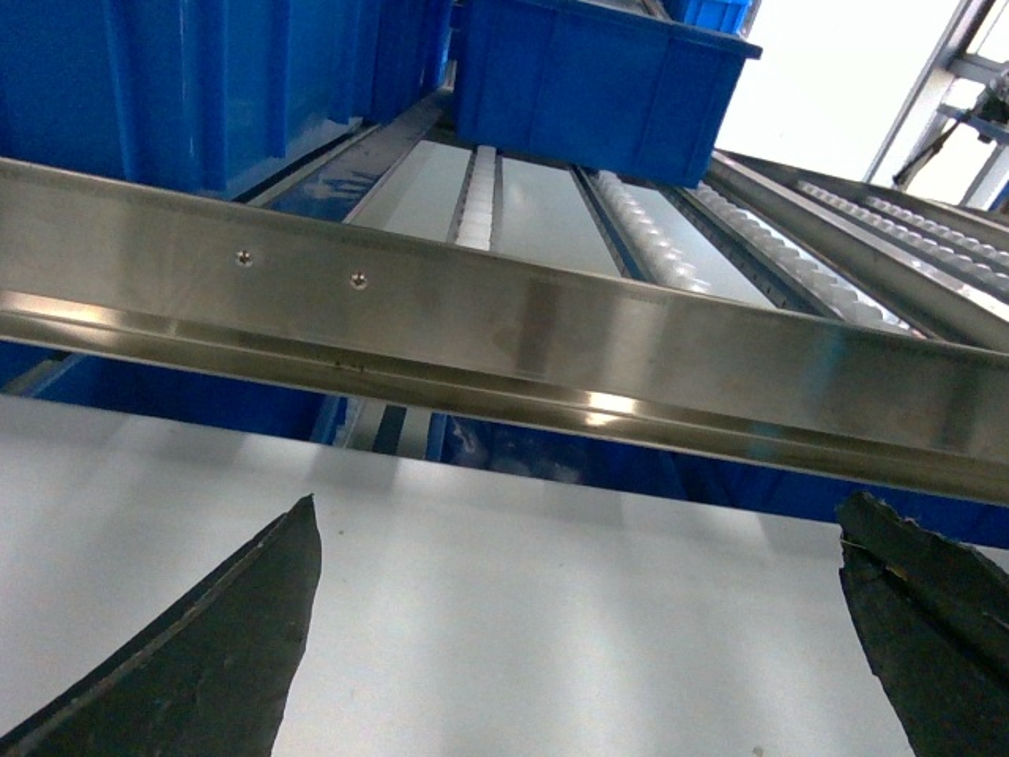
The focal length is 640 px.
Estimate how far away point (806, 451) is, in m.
0.392
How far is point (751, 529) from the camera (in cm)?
45.8
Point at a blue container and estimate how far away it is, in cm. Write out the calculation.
Location: (565, 79)
Opposite edges: (460, 58), (723, 113)
Span in pixels = sqrt((723 - 460)^2 + (113 - 58)^2) = 269 px
True span ≈ 31.7 cm
Distance from the camera = focal length * true span / span in pixels = 640 * 31.7 / 269 = 75.4 cm
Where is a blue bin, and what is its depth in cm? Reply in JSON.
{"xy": [186, 95], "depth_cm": 29.6}
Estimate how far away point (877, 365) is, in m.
0.353
